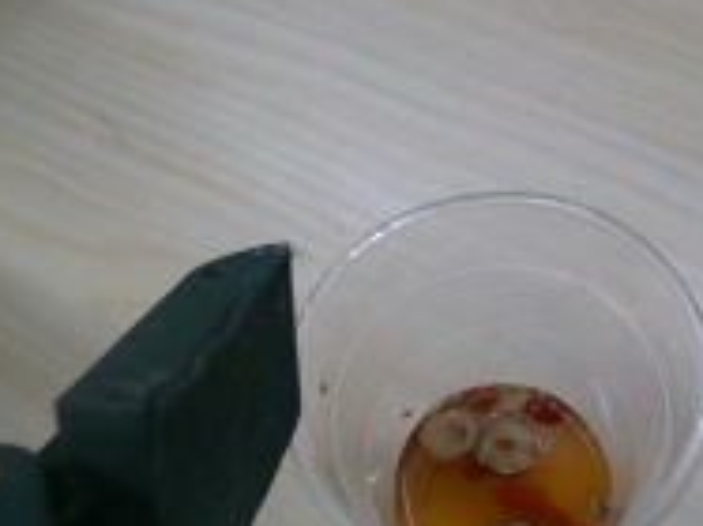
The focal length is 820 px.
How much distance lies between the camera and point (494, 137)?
0.275 metres

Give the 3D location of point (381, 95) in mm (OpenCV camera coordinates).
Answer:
(11, -59, 290)

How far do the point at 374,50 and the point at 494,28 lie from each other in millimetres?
46

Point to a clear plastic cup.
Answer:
[501,403]

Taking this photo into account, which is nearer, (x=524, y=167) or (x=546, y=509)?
(x=546, y=509)

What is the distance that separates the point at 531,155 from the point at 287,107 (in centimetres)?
8.8

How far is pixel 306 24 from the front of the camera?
31.4 cm

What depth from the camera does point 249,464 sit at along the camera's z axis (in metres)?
0.089

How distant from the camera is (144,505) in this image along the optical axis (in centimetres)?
7.2

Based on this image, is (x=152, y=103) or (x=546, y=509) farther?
(x=152, y=103)

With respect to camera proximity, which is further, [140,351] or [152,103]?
[152,103]

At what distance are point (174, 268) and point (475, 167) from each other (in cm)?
10.0

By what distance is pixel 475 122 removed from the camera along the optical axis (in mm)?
279

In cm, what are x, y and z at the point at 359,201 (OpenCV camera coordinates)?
(0.3, -2.0, 26.9)

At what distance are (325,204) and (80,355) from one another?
0.083 metres

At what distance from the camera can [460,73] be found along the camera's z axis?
0.291 metres

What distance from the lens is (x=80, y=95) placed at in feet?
1.013

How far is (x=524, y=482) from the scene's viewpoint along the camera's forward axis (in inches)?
7.78
